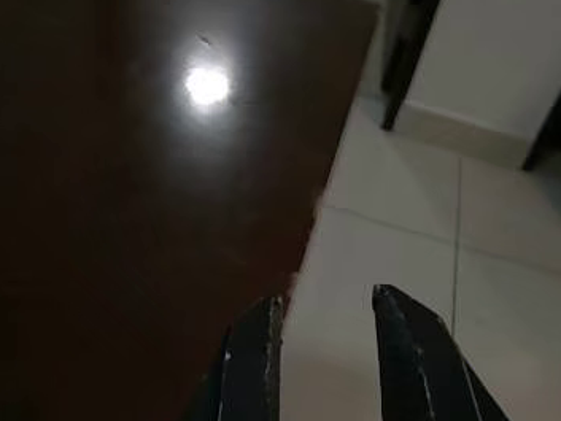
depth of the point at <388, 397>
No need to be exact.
roughly 9 centimetres

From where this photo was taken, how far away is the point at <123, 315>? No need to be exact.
roughly 25 centimetres

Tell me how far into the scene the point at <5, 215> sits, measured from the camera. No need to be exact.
roughly 28 centimetres

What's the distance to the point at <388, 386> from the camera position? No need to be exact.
roughly 9 centimetres

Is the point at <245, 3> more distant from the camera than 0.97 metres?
no

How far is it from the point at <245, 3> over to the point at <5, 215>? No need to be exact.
roughly 22 centimetres

